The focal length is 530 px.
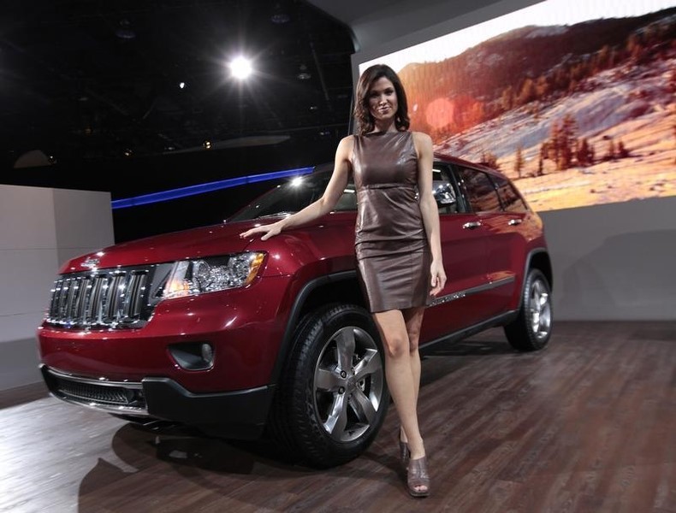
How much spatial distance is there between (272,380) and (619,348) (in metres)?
3.48

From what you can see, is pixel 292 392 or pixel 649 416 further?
pixel 649 416

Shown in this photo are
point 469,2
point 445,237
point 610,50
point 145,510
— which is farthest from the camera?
point 469,2

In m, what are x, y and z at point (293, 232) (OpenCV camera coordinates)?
(-0.19, -0.11, 2.29)

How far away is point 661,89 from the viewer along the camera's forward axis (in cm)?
522

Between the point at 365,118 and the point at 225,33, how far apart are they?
292 inches

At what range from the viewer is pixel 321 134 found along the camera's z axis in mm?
15039

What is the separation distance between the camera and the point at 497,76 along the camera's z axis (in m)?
6.34

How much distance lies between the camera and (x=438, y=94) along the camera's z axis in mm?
6883

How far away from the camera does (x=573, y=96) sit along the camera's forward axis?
577 centimetres

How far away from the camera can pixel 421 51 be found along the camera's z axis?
6.95 meters

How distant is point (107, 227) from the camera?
691cm

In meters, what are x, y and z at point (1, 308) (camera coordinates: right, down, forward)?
(-3.39, 0.52, 5.34)

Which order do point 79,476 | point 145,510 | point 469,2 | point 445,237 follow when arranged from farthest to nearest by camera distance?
point 469,2 → point 445,237 → point 79,476 → point 145,510

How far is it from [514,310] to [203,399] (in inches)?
107

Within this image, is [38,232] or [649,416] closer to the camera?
[649,416]

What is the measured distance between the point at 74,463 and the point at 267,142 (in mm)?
13637

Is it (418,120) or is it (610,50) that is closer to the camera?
(610,50)

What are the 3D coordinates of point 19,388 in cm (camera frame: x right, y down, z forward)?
(-273, 113, 454)

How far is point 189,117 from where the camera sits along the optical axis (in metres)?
13.2

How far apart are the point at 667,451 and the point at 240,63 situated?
30.4 feet

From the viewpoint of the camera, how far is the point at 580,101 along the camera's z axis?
5.72m

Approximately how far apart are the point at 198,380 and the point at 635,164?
5.13 meters
